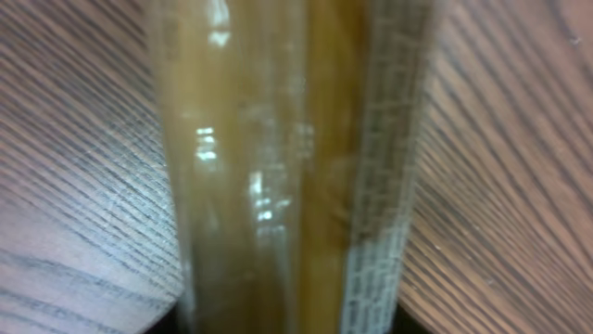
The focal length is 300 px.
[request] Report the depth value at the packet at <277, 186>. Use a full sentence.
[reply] The distance from the camera to the packet at <277, 186> is 9.2 centimetres.
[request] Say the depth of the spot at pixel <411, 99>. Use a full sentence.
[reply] Looking through the camera, the spot at pixel <411, 99> is about 9.0 centimetres away.
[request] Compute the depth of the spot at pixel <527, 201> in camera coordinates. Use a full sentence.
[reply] In this image, the depth of the spot at pixel <527, 201> is roughly 10.5 centimetres.
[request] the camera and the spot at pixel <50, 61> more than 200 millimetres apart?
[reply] No.
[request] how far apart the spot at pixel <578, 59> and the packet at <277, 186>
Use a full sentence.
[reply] The segment joining the spot at pixel <578, 59> and the packet at <277, 186> has a length of 9.9 centimetres.
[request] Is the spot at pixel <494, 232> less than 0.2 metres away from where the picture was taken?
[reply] Yes.
